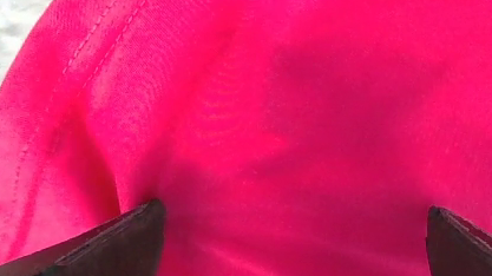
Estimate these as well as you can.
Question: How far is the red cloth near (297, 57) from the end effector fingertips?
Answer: 5.0 cm

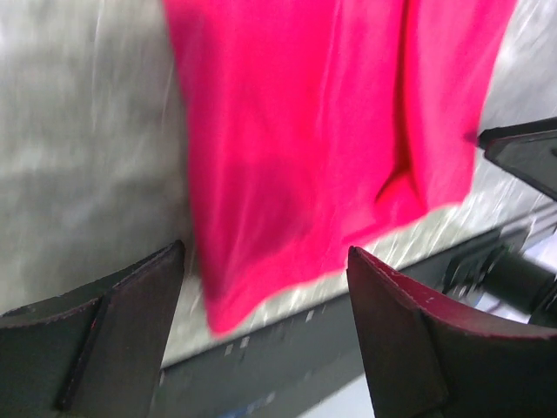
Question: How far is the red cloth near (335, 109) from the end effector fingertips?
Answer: 7.8 cm

